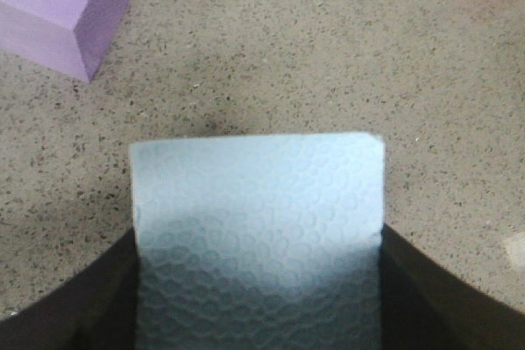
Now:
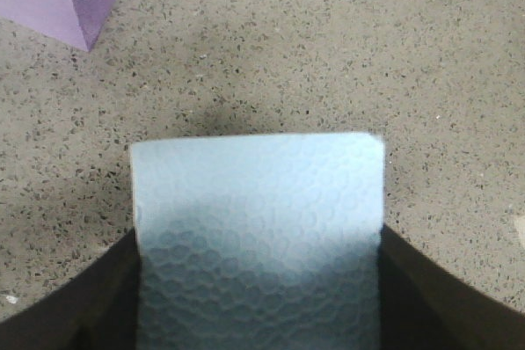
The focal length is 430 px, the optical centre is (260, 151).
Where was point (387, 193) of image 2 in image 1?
hidden
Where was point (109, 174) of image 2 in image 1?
[108, 196]
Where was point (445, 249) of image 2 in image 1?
hidden
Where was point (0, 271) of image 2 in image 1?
[5, 288]
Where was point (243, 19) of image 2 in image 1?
[233, 51]
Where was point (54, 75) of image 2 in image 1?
[57, 104]
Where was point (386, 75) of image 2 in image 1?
[367, 100]
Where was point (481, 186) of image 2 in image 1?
[460, 204]
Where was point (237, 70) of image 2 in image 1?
[228, 98]
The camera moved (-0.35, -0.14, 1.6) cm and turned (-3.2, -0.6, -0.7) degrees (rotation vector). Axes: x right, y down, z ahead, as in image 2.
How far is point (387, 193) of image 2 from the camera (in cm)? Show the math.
Match in image 1: hidden, so can't triangulate
Depth by eye ≈ 24.9 cm
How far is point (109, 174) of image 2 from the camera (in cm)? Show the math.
Match in image 1: (108, 196)
Lens distortion: small
With the camera's turn undone = (108, 196) rotated by (3.2, 0.6, 0.7) degrees = (113, 170)
Parallax in x = 113 − 109 = 4 px, too small to triangulate
Depth by eye ≈ 21.3 cm
